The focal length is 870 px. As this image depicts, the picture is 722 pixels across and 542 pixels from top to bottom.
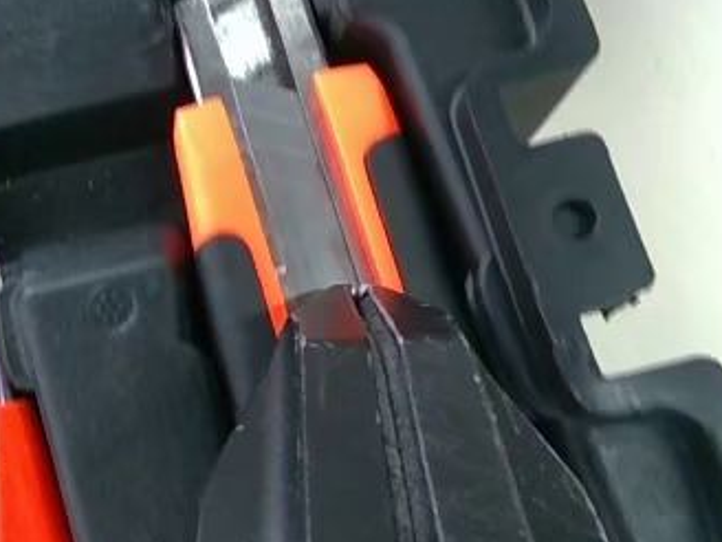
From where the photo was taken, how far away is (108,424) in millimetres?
97

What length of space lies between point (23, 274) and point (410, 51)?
0.181ft

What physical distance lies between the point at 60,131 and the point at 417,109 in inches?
1.87

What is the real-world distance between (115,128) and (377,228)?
0.040m

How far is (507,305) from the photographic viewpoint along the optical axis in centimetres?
10.1

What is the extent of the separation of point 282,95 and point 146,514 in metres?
0.054

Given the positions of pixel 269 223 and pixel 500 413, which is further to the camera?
pixel 269 223

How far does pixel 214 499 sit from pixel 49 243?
61mm

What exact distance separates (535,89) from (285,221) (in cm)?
3.4

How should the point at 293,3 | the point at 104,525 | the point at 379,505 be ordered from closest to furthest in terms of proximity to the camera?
the point at 379,505 → the point at 104,525 → the point at 293,3

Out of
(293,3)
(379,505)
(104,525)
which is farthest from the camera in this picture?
(293,3)

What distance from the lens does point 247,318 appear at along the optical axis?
10.2 cm

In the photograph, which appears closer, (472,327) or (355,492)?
(355,492)

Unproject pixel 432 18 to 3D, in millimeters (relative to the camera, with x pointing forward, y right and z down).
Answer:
(110, 9, -31)

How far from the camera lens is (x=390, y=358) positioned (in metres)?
0.081

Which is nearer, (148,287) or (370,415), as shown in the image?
(370,415)

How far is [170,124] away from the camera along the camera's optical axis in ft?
0.391

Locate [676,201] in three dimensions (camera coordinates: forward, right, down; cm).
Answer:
(13.1, 4.6, -1.0)

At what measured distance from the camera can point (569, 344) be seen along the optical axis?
9.6 cm

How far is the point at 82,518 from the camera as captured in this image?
0.310ft

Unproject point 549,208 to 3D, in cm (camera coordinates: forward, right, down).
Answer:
(10.0, 2.1, -0.7)

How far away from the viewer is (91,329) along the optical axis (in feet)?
0.326

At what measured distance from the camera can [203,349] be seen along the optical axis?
10.2cm
